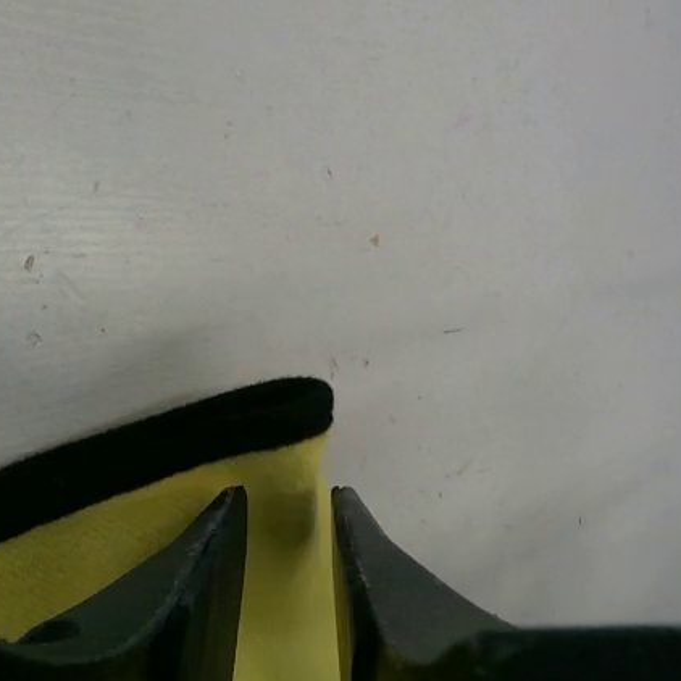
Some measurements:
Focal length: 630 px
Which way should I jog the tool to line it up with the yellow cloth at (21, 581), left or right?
Left.

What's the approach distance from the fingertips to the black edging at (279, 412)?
Approx. 38 millimeters.

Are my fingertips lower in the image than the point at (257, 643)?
No.

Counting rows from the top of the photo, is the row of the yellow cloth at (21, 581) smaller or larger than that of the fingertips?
Larger.

